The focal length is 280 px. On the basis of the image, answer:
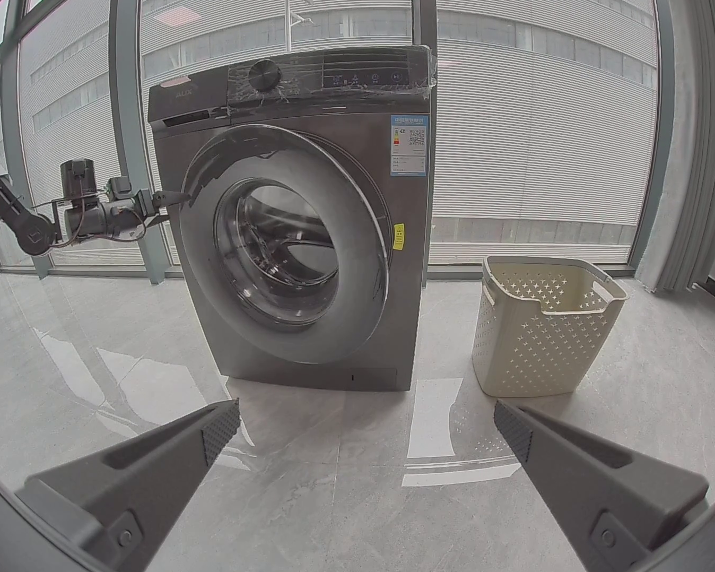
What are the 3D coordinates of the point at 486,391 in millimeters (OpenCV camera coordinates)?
(374, 312, 738)

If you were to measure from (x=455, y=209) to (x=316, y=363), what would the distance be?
955 mm

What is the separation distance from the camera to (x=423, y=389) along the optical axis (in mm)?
787

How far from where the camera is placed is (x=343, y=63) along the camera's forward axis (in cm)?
38.6

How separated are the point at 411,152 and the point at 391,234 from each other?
0.16 metres

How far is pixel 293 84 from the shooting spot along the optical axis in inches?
15.89

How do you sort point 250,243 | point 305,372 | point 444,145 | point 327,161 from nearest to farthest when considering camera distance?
point 327,161 < point 250,243 < point 305,372 < point 444,145

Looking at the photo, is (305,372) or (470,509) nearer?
(470,509)

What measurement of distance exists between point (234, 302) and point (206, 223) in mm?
209

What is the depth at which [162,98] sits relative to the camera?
42.3 cm

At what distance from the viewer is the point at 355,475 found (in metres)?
0.57

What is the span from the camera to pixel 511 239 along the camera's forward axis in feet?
4.27

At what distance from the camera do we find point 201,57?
94.1 cm

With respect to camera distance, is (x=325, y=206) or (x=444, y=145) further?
(x=444, y=145)

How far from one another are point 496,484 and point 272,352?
2.101 ft

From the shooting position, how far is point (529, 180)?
1133mm

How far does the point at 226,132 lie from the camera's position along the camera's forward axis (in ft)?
1.49

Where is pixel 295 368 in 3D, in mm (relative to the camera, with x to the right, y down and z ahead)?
(-173, 233, 755)

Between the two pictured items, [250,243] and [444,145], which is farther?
[444,145]

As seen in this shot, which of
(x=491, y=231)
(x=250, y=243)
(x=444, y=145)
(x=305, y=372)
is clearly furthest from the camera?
(x=491, y=231)

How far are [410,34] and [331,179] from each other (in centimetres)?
100.2

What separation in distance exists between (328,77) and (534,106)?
1.10m

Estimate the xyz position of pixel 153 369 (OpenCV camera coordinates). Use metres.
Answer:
(-0.732, 0.309, 0.841)
